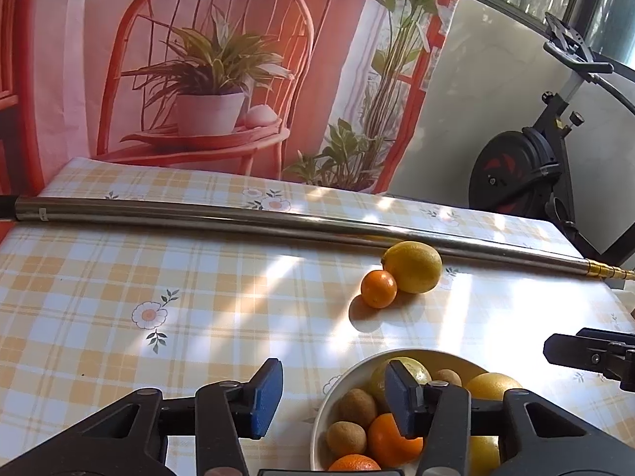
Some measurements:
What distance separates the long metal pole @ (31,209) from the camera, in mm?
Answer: Maybe 316 mm.
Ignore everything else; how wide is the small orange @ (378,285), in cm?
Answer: I'd estimate 3.6 cm.
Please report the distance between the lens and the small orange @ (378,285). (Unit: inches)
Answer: 13.8 in or so.
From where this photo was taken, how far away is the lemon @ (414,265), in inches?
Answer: It's about 14.6 in away.
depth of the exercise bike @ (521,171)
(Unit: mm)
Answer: About 1232 mm from the camera.
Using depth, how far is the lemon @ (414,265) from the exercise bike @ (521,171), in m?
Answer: 1.142 m or so.
